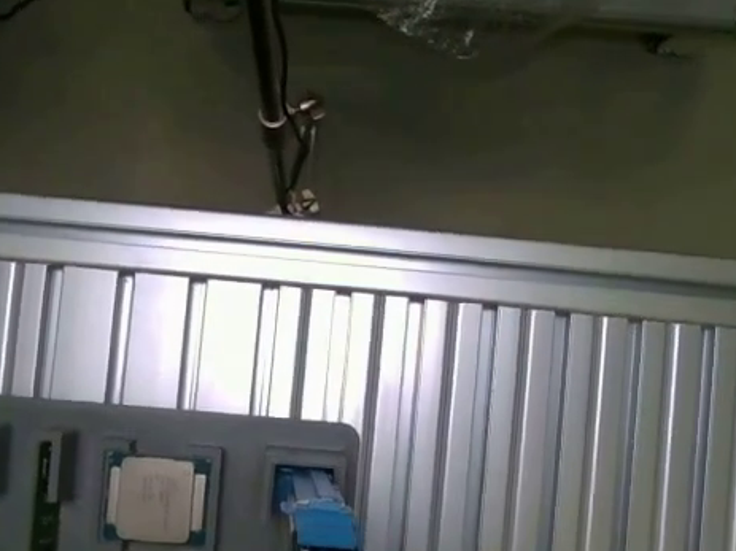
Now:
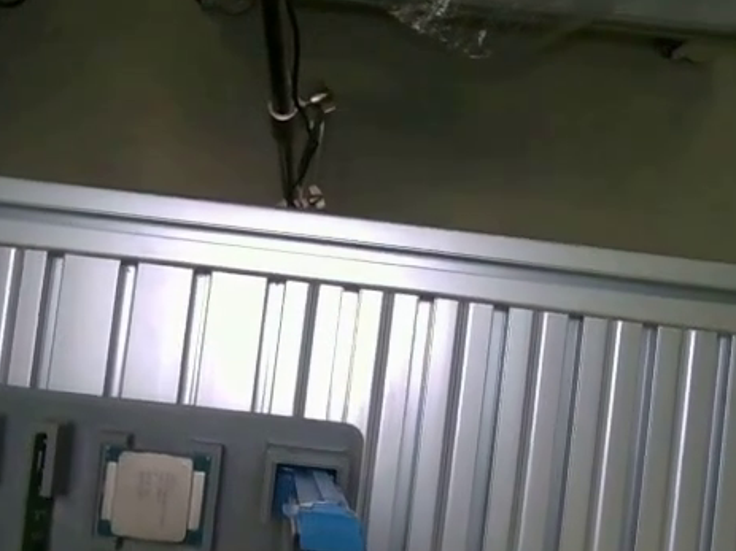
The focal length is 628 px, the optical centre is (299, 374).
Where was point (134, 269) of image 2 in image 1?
[131, 279]
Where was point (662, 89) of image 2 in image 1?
[650, 84]
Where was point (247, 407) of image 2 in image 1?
[245, 410]
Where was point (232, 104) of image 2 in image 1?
[225, 110]
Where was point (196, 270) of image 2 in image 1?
[192, 279]
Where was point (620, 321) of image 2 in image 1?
[606, 317]
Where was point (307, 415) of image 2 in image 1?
[304, 416]
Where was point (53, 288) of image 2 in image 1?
[53, 299]
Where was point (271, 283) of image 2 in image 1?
[265, 289]
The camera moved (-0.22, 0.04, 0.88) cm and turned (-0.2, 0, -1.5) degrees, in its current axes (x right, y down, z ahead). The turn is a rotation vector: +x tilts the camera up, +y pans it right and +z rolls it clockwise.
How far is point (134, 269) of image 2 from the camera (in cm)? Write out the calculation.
Same point in image 1: (131, 279)
Lens distortion: small
With the camera's turn undone = (131, 279) rotated by (0.2, 0, 1.5) degrees = (133, 272)
Shift in y = 272 - 269 = 3 px, too small to triangulate
Depth ≈ 33.3 cm
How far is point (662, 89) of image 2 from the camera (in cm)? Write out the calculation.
Same point in image 1: (650, 84)
Lens distortion: small
With the camera's turn undone = (650, 84) rotated by (0.2, 0, 1.5) degrees = (658, 91)
Shift in x = 658 - 662 = -4 px, too small to triangulate
Depth ≈ 118.9 cm
